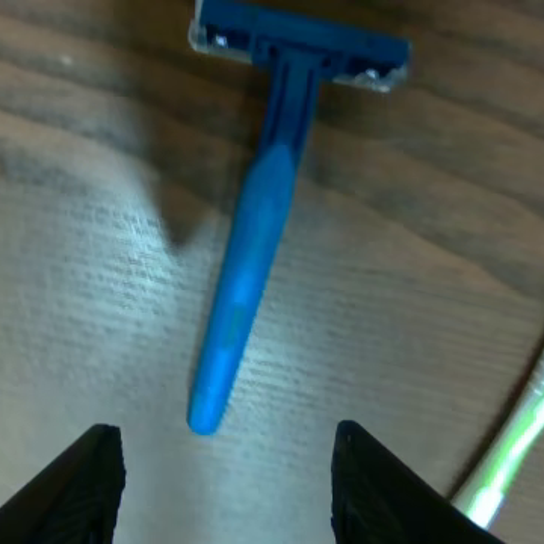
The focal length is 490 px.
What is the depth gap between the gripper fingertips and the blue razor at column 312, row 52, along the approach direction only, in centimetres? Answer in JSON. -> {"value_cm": 3.0}
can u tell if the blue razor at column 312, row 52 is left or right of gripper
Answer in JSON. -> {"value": "right"}
